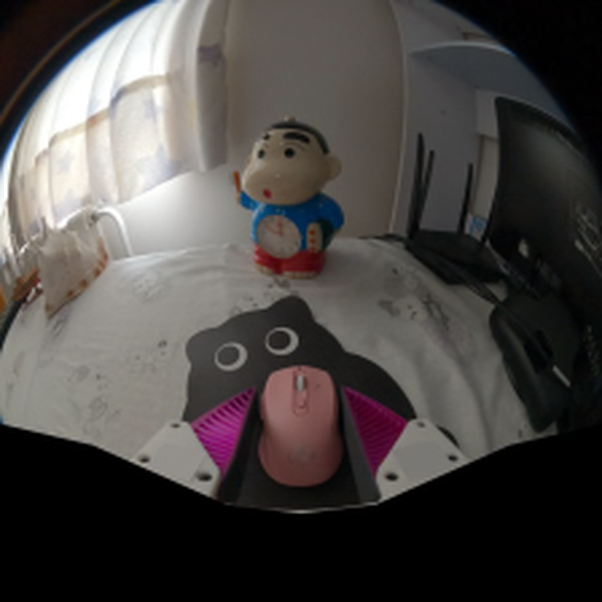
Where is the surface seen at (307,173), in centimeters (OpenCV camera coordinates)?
(0.7, -14.6, 24.3)

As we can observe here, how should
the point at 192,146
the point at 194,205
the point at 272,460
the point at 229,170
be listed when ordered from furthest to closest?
1. the point at 194,205
2. the point at 229,170
3. the point at 192,146
4. the point at 272,460

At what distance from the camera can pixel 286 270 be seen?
34.6 cm

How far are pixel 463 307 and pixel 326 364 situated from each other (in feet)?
0.81

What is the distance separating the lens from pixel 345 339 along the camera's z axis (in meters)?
0.26

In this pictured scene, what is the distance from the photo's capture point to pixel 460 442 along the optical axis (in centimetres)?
15.6

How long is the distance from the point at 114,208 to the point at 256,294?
1.966 feet

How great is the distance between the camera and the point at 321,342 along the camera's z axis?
0.25 metres

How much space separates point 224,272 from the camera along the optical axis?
0.36 metres

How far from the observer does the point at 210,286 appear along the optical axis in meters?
0.33

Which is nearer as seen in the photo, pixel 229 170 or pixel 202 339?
pixel 202 339

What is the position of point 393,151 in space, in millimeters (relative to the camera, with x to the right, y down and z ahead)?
(248, -398, 503)

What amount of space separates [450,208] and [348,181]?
33.5 centimetres

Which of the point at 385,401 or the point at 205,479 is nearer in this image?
the point at 205,479

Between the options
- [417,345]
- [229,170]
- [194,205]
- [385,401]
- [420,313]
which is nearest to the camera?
[385,401]

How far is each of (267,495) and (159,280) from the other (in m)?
0.35

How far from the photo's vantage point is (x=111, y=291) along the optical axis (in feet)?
1.05

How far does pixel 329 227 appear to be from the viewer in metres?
0.30

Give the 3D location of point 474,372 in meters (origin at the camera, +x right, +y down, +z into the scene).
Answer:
(0.211, 0.088, 0.218)

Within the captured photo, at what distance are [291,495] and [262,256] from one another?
313 mm

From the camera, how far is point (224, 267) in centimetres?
36.8

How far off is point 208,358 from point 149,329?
10.8 cm

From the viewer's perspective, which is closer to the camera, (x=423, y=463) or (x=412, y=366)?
(x=423, y=463)
